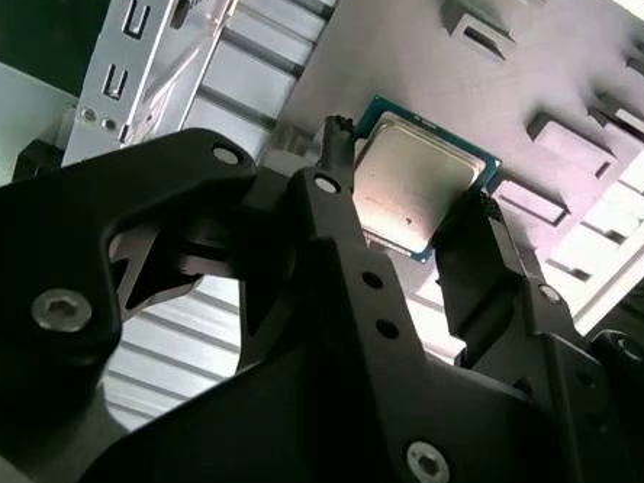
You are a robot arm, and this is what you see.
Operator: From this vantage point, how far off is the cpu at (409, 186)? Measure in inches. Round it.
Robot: 6 in
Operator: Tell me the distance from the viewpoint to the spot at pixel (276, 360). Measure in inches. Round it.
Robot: 3 in
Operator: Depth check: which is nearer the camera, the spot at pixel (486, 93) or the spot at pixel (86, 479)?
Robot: The spot at pixel (86, 479)
